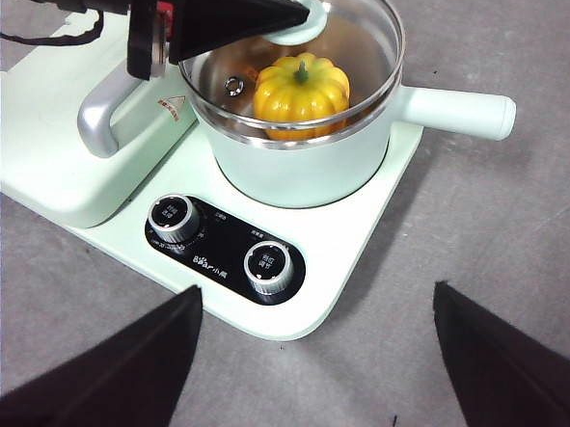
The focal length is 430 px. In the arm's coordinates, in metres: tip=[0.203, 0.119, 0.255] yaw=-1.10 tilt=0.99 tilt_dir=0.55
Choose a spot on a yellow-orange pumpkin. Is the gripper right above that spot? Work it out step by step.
Yellow-orange pumpkin: at (300, 94)
Going straight down, the gripper lands at: (348, 422)
Error right in the image ~ -0.027 m
Error up in the image ~ 0.210 m
Image right, in the arm's axes = (cos(yaw), sin(yaw)) = (cos(-1.10), sin(-1.10)) = (0.454, -0.891)
Image up, in the arm's axes = (-sin(yaw), cos(yaw)) = (0.891, 0.454)
Move = error right * image right + error up * image up = -0.027 * (0.454, -0.891) + 0.210 * (0.891, 0.454) = (0.175, 0.119) m
Target = tip + move = (0.203, 0.119) + (0.175, 0.119) = (0.378, 0.238) m
Length of the move = sqrt(0.175**2 + 0.119**2) = 0.212 m
Lined up (within 0.02 m)? 0.212 >= 0.02, so no
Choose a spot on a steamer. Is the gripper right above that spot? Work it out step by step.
Steamer: at (298, 172)
Going straight down, the gripper lands at: (348, 422)
Error right in the image ~ -0.027 m
Error up in the image ~ 0.139 m
Image right, in the arm's axes = (cos(yaw), sin(yaw)) = (cos(-1.10), sin(-1.10)) = (0.454, -0.891)
Image up, in the arm's axes = (-sin(yaw), cos(yaw)) = (0.891, 0.454)
Move = error right * image right + error up * image up = -0.027 * (0.454, -0.891) + 0.139 * (0.891, 0.454) = (0.112, 0.087) m
Target = tip + move = (0.203, 0.119) + (0.112, 0.087) = (0.315, 0.206) m
Length of the move = sqrt(0.112**2 + 0.087**2) = 0.142 m
Lined up (within 0.02 m)? 0.142 >= 0.02, so no
